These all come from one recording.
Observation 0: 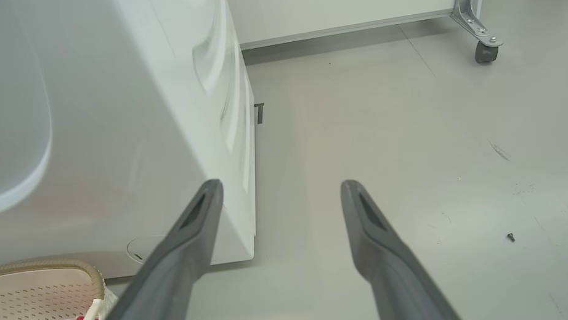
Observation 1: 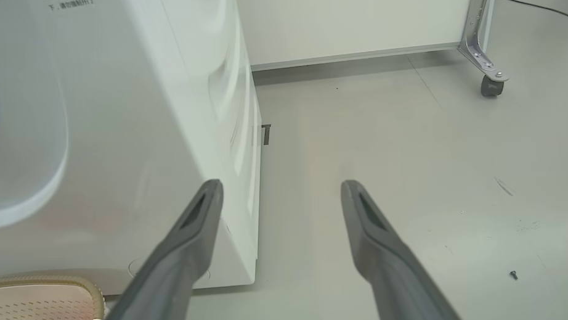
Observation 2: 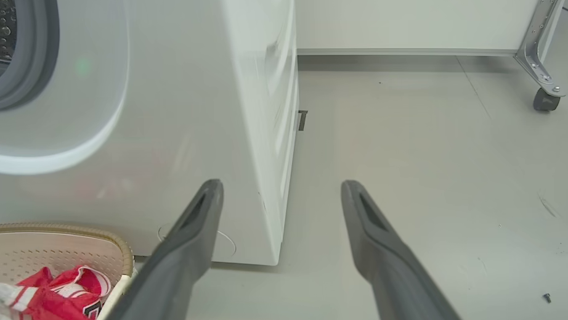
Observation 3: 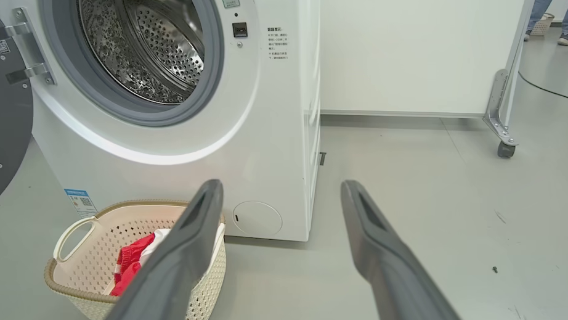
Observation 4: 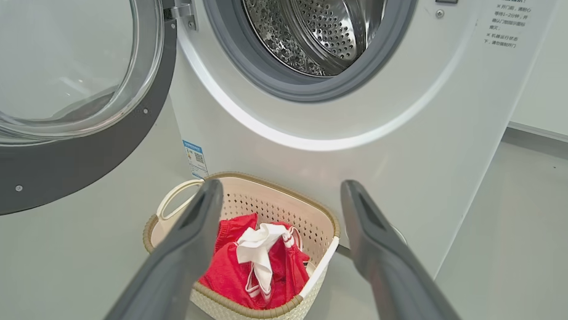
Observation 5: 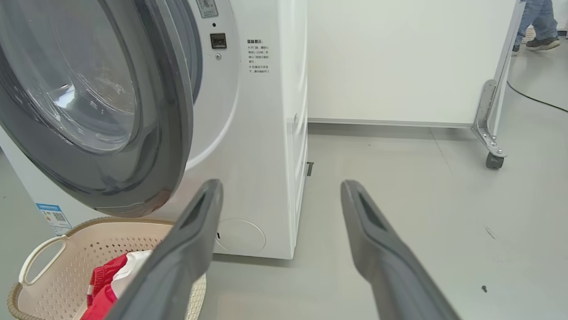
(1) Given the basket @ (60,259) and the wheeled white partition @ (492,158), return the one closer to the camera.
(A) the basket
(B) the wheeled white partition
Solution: (A)
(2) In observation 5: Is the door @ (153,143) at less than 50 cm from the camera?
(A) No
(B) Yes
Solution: (B)
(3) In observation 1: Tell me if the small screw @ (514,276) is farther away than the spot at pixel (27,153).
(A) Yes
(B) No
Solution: (A)
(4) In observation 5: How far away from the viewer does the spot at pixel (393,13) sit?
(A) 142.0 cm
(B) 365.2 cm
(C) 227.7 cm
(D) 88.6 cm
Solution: (D)
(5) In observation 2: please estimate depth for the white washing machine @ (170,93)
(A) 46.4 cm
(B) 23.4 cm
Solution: (B)
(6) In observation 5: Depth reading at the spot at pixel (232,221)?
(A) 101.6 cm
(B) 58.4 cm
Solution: (B)
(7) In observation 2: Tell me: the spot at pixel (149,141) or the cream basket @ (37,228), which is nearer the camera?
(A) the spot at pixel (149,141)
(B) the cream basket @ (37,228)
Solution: (A)
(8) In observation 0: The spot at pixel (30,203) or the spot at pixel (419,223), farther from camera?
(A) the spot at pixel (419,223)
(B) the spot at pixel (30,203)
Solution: (A)
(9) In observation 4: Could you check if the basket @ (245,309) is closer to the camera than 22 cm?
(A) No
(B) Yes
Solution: (A)
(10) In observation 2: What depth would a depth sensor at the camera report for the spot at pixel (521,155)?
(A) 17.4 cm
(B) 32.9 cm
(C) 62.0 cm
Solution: (C)
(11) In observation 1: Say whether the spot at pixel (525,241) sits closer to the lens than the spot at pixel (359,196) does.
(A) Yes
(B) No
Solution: (B)
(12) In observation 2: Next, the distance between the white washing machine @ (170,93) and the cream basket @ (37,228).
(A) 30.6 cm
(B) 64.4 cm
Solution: (A)
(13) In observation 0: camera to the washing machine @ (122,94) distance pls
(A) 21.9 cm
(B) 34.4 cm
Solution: (A)
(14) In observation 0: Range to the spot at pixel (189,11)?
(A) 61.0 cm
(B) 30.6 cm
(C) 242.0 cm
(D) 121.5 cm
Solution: (B)
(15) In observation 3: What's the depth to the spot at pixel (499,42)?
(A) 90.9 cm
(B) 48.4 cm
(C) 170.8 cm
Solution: (A)
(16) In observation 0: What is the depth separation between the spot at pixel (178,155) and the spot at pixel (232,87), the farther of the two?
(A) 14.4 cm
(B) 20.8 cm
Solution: (B)
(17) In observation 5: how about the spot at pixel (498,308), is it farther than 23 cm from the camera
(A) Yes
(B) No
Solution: (A)
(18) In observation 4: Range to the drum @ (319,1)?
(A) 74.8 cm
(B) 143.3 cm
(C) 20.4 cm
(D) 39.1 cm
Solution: (A)
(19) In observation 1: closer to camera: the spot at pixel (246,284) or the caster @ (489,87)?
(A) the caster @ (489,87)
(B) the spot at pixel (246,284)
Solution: (B)
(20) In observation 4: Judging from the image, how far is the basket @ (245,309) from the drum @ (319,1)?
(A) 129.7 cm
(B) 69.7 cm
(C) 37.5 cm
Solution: (B)
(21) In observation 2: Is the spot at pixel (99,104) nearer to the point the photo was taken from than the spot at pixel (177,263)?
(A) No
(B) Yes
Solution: (A)
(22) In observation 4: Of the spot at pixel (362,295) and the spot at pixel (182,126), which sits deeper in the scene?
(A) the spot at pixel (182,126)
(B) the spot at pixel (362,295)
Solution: (A)
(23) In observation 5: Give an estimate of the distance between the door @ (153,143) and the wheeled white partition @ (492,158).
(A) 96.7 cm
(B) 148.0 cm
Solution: (A)
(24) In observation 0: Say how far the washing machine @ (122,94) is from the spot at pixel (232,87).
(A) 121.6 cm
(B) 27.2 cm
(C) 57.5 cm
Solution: (B)
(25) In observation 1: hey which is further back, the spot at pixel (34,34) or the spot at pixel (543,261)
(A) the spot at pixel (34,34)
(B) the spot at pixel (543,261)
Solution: (B)
